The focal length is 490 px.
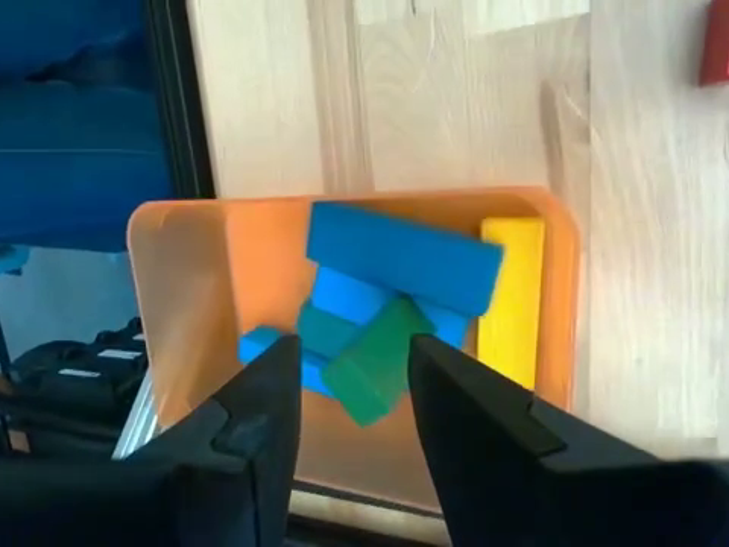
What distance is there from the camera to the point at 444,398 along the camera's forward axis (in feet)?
0.299

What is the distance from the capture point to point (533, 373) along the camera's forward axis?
21.9 centimetres

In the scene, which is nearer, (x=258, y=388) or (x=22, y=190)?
(x=258, y=388)

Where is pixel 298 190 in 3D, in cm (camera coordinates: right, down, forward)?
(-3.5, -4.3, 25.5)

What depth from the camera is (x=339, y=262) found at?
216mm

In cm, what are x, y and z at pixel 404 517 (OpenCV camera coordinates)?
(2.2, 13.7, 28.0)

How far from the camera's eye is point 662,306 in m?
0.214

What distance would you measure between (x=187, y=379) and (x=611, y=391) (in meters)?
0.203

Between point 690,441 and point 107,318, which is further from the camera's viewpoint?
point 107,318

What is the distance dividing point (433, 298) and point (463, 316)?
1.7 centimetres

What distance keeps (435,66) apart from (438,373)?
0.167 meters

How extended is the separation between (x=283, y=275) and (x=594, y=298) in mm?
151

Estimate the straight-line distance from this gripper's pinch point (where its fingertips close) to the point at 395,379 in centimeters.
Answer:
7.2

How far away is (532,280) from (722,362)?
0.265 feet

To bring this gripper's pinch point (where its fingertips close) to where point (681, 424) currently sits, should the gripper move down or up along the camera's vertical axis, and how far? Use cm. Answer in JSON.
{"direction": "down", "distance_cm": 4.6}

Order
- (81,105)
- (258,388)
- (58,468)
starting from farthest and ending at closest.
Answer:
(81,105) → (258,388) → (58,468)

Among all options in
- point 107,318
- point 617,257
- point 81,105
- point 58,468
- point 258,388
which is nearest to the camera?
point 58,468

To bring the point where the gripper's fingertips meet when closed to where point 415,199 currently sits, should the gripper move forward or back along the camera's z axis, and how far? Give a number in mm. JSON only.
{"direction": "forward", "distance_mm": 121}

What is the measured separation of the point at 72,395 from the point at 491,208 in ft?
1.103

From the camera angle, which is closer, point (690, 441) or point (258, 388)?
point (258, 388)

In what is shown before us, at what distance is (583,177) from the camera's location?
211 millimetres

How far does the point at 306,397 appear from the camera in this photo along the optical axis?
27.9cm

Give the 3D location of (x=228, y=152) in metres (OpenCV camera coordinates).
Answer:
(-0.075, -0.066, 0.263)

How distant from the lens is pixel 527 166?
217 millimetres

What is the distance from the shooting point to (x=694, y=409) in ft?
0.723

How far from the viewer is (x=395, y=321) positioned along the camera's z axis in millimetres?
206

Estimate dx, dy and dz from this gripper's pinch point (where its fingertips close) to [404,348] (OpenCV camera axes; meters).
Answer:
(0.016, 0.011, 0.085)
